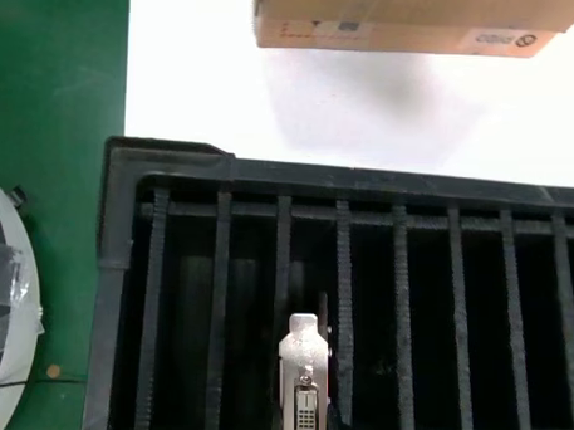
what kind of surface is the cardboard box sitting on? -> a plain white surface
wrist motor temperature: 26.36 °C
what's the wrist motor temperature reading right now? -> 26.36 °c
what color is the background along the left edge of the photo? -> it's mostly green.
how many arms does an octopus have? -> eight arms
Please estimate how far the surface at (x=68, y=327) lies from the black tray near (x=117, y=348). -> The distance is about 83.6 centimetres.
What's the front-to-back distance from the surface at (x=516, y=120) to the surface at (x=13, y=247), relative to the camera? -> I'd say 31.3 centimetres.
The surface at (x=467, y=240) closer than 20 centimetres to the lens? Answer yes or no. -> no
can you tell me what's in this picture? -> a black slotted container with a silver metal bracket-like part in one of its slots, with a cardboard box behind it and a green area off to the left.
